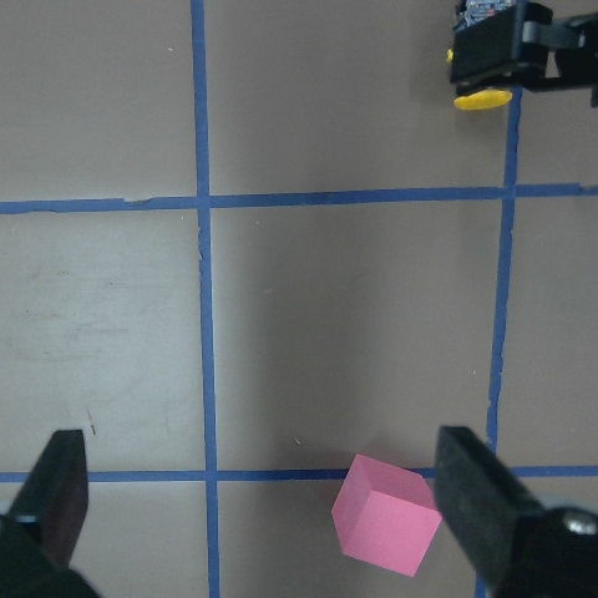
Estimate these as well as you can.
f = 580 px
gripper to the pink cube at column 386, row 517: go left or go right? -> Right, that's it.
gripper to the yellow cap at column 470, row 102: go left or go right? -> Right, that's it.
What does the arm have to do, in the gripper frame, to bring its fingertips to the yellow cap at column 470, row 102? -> It's 6.5 inches right, 4.8 inches up and 11.8 inches forward.
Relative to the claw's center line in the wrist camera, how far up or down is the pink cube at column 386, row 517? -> 7.3 inches down in the wrist view.
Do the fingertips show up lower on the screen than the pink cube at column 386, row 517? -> No.
